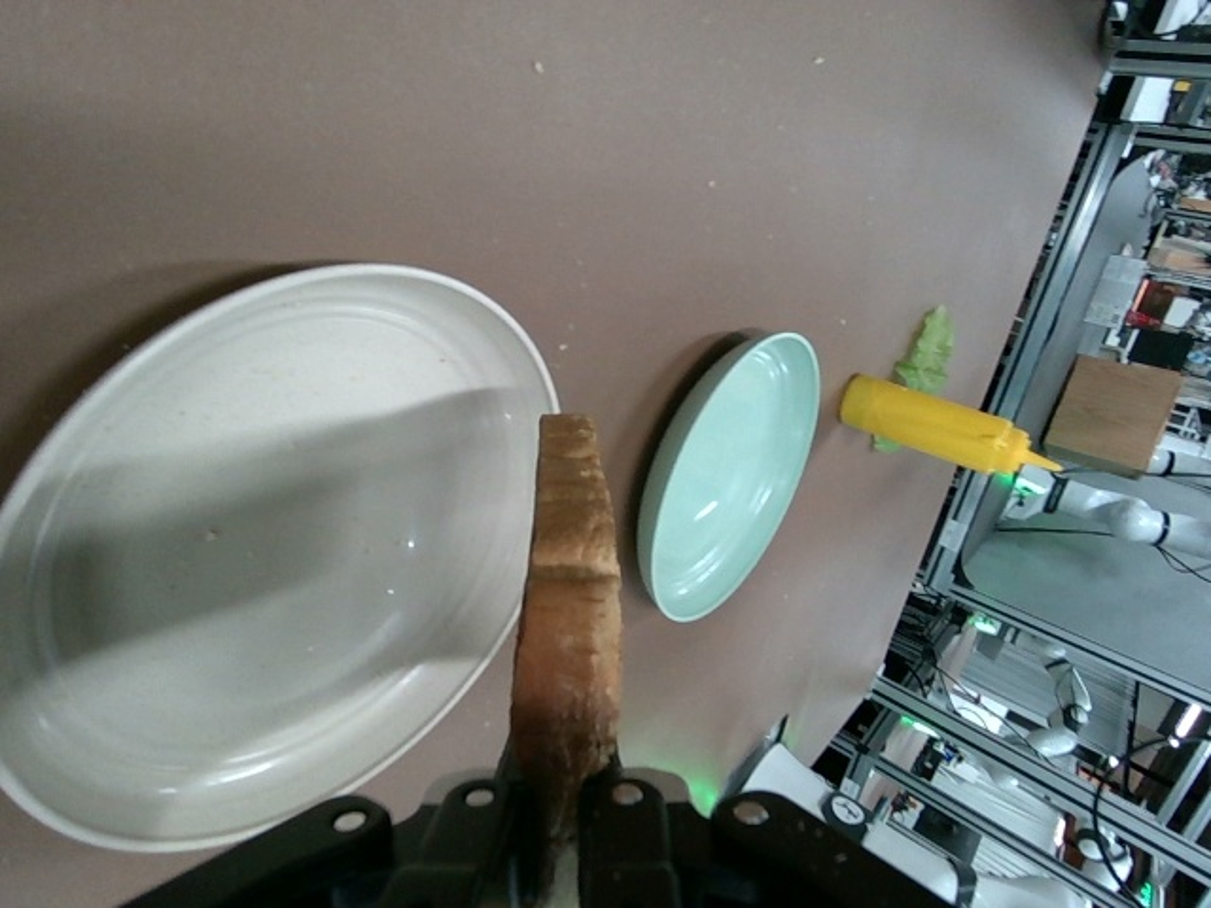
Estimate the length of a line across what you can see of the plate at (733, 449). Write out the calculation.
Actual size ≈ 19.7 cm
Opposite edges: (659, 605), (795, 333)
Apparent size = √((795 - 659)² + (605 - 333)²) = 304 px
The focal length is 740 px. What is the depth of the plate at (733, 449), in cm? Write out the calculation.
Distance from the camera = focal length × actual size / apparent size = 740 × 19.7 / 304 = 48.0 cm
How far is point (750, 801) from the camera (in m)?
0.11
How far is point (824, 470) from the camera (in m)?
0.70
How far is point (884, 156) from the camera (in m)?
0.54
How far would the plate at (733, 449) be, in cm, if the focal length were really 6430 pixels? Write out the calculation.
Distance from the camera = focal length × actual size / apparent size = 6430 × 19.7 / 304 = 416.7 cm
